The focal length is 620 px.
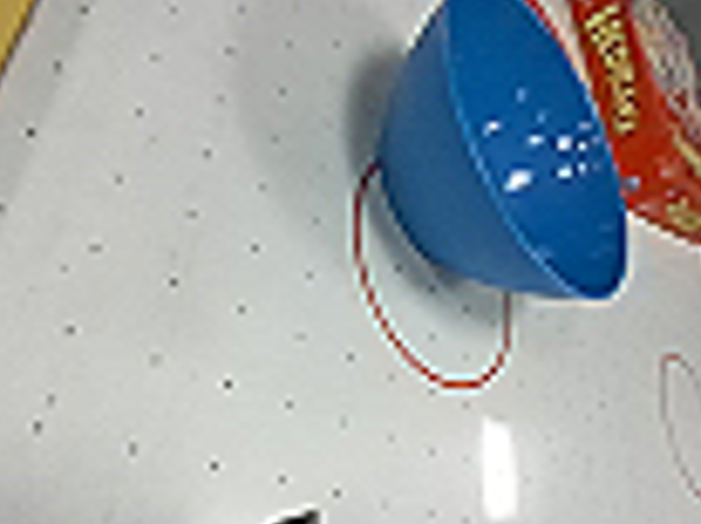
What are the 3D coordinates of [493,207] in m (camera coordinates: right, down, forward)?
(0.054, -0.020, 0.228)

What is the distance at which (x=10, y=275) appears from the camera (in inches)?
6.67

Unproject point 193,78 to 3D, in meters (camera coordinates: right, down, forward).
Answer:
(-0.056, -0.067, 0.234)

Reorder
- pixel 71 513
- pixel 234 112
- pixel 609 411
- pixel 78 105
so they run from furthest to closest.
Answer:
pixel 609 411, pixel 234 112, pixel 78 105, pixel 71 513

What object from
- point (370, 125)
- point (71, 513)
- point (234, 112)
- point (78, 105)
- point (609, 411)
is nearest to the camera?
point (71, 513)

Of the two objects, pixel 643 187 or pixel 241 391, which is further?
pixel 643 187

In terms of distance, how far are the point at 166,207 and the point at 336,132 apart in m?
0.100

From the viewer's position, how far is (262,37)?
267 millimetres

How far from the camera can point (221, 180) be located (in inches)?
8.96

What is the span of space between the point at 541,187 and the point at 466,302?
85 millimetres

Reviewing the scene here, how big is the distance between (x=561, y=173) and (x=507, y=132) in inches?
1.52

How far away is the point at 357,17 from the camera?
1.065ft

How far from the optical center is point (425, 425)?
266 millimetres

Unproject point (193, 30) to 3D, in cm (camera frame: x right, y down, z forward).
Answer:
(-5.8, -8.7, 24.1)

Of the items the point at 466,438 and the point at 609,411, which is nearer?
the point at 466,438

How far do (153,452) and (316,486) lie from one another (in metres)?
0.062

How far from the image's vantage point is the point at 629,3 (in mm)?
574

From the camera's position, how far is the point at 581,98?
334 mm

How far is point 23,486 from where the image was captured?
157 millimetres

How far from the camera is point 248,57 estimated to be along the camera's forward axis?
25.7 centimetres

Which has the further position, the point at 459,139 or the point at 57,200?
the point at 459,139

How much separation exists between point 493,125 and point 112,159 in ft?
0.717

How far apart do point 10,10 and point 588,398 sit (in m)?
0.360
